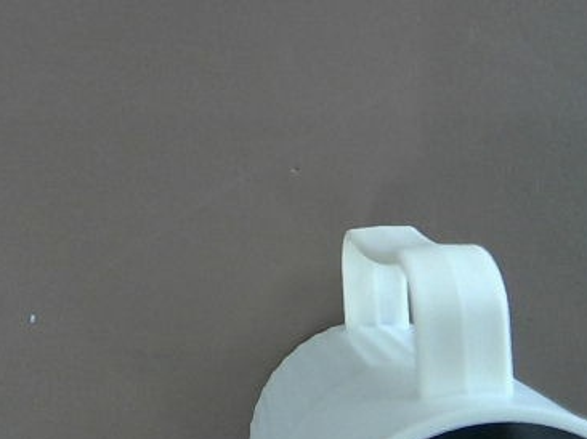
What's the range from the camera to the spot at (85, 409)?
Approximately 9 in.

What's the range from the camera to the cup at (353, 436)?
Approximately 7 in.

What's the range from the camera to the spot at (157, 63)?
Approximately 9 in.

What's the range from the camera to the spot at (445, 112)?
Approximately 9 in.

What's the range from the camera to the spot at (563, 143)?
Approximately 9 in.

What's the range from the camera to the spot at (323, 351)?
Approximately 9 in.

